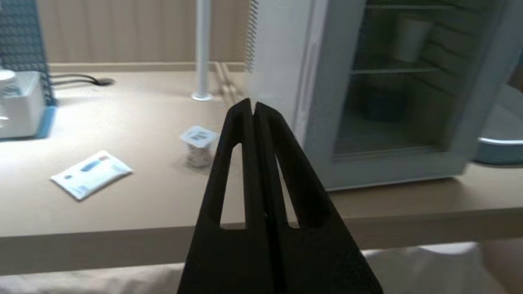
Q1. How wide does the hand have to open to take the white packet at (86, 177) (cm)? No need to be exact.
A1. 12

Q2. Need depth of the mini fridge from the camera. Report lengths in cm. No need to be exact.
A2. 75

